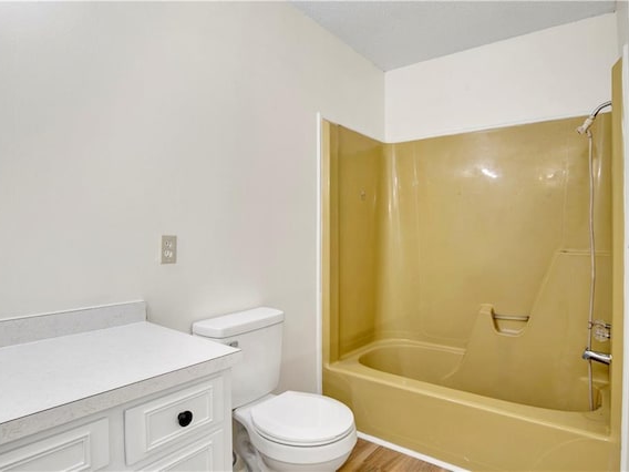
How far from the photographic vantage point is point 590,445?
1.62m

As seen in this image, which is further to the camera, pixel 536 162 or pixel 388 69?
pixel 388 69

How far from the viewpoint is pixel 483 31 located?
244cm

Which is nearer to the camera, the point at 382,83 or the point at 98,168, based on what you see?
the point at 98,168

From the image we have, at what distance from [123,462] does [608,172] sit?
2.63m

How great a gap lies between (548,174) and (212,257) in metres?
2.09

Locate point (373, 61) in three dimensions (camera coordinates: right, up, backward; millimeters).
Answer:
(439, 1287, -2864)

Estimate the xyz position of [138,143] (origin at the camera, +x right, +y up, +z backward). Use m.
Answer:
(-0.68, 0.36, -1.52)

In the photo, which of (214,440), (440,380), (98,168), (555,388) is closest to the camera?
(214,440)

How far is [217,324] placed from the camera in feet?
5.49

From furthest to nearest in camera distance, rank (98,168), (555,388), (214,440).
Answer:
(555,388), (98,168), (214,440)

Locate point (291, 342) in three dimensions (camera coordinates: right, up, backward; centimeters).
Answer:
(-13, -61, -223)

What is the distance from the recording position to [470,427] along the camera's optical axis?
188 cm

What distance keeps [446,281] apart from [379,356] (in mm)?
710

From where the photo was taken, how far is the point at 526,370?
2318mm

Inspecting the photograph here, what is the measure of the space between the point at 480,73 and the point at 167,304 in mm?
2448

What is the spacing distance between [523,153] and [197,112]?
79.2 inches

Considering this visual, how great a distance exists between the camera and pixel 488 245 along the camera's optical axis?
2.59 metres

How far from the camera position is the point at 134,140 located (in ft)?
4.93

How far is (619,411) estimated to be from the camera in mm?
1609

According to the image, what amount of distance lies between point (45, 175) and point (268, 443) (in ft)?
4.02

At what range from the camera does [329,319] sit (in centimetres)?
241

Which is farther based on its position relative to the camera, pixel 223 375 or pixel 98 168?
pixel 98 168
